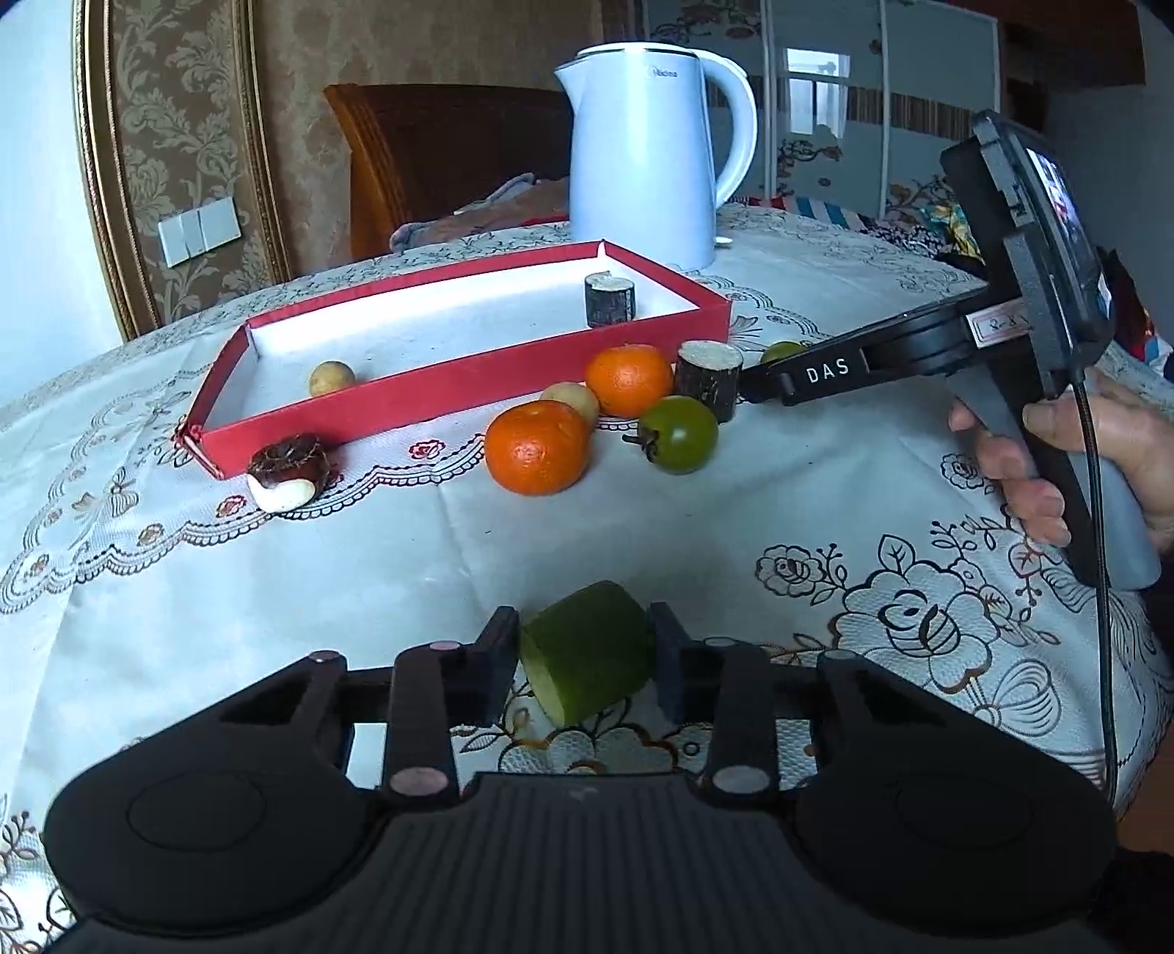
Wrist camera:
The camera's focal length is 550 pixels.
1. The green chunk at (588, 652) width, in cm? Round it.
about 3 cm
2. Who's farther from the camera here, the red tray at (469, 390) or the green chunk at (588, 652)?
the red tray
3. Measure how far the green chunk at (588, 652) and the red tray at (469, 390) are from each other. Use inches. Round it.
about 7 in
